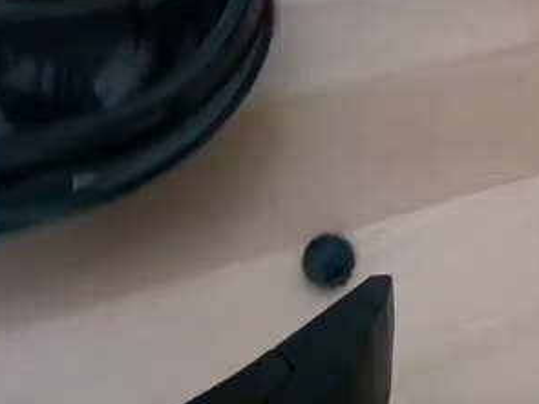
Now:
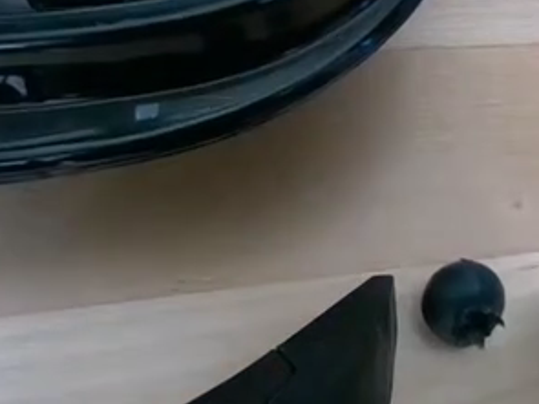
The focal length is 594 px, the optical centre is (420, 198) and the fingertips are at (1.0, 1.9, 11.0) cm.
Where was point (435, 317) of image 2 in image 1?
[312, 273]
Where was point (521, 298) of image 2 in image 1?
[370, 254]
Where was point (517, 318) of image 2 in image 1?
[369, 266]
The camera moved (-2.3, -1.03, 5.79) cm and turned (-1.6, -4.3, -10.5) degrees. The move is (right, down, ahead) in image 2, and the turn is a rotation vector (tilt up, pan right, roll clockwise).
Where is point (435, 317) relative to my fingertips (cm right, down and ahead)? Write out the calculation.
Match in image 1: (312, 273)
Lens distortion: small
Corrected for the turn = (312, 273) rotated by (1.6, 4.3, 10.5) degrees = (347, 239)
Parallax in x = 347 − 435 = -88 px
Pixels from centre = 347 − 420 = -73 px
Depth = (focal length × move right − pixels from centre × move ahead) ÷ parallax = (594 × (-2.3) − (-73) × 5.79) ÷ (-88) = (-1366.2 − (-422.67)) ÷ (-88) = -943.53 ÷ (-88) = 10.7 cm
Right of the camera = (x − centre x) × depth ÷ focal length = (435 − 420) × 10.7 ÷ 594 = 0.3 cm
Down from the camera = (y − centre y) × depth ÷ focal length = (317 − 198) × 10.7 ÷ 594 = 2.1 cm
Offset = (right, down, depth) − fingertips = (0.3, 2.1, 10.7) − (1.0, 1.9, 11.0) = (-0.7, 0.2, -0.3) cm
Would the fingertips close on that exact spot? yes
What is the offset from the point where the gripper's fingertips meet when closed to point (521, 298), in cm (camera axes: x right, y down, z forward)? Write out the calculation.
Match in image 1: (370, 254)
Lens distortion: small
Corrected for the turn = (370, 254) rotated by (1.6, 4.3, 10.5) degrees = (407, 231)
Parallax in x = 407 − 521 = -114 px
Pixels from centre = 407 − 420 = -13 px
Depth = (focal length × move right − pixels from centre × move ahead) ÷ parallax = (594 × (-2.3) − (-13) × 5.79) ÷ (-114) = (-1366.2 − (-75.27)) ÷ (-114) = -1290.93 ÷ (-114) = 11.3 cm
Right of the camera = (x − centre x) × depth ÷ focal length = (521 − 420) × 11.3 ÷ 594 = 1.9 cm
Down from the camera = (y − centre y) × depth ÷ focal length = (298 − 198) × 11.3 ÷ 594 = 1.9 cm
Offset = (right, down, depth) − fingertips = (1.9, 1.9, 11.3) − (1.0, 1.9, 11.0) = (0.9, 0.0, 0.3) cm
Would the fingertips close on that exact spot? yes
